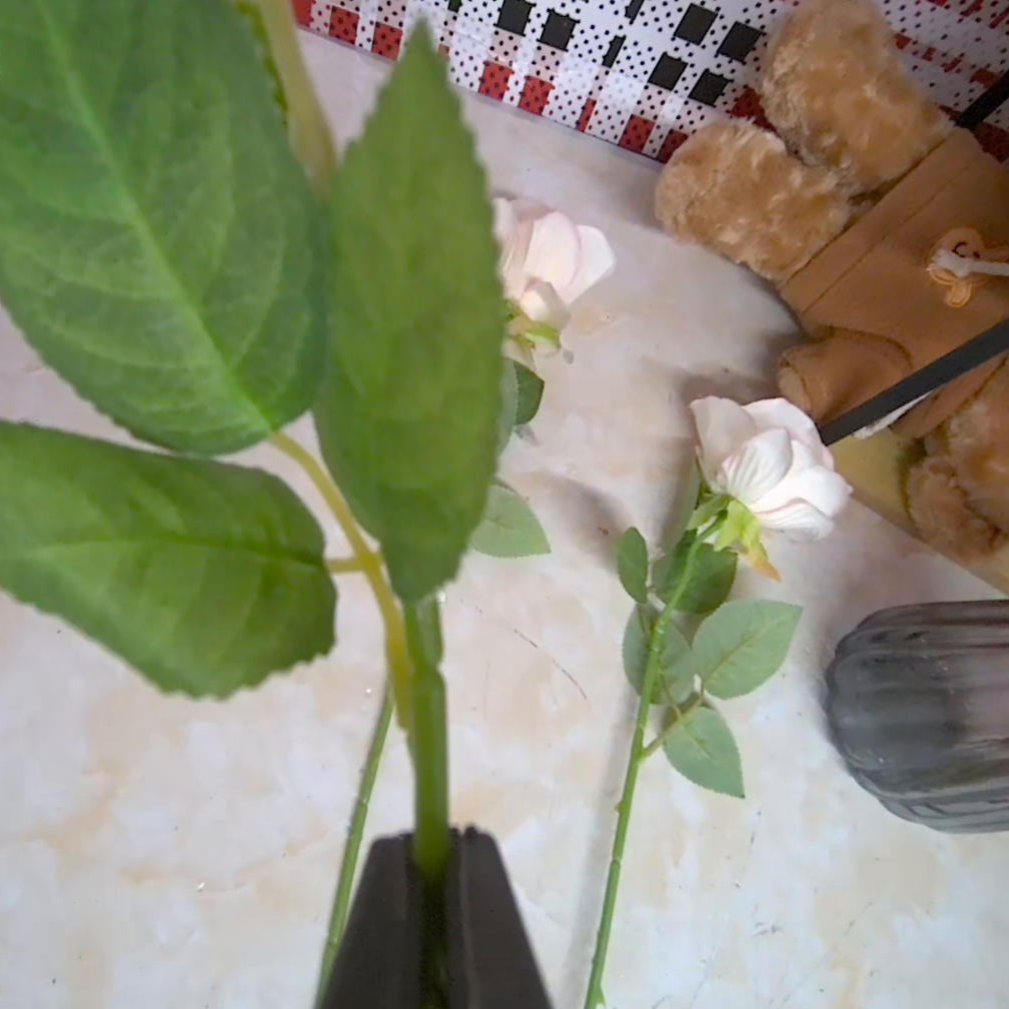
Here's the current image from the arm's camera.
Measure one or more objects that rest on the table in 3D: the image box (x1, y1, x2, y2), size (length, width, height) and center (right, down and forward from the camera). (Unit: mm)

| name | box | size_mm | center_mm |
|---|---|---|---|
| white artificial rose | [690, 397, 851, 539] | [83, 50, 65] | [135, -19, 382] |

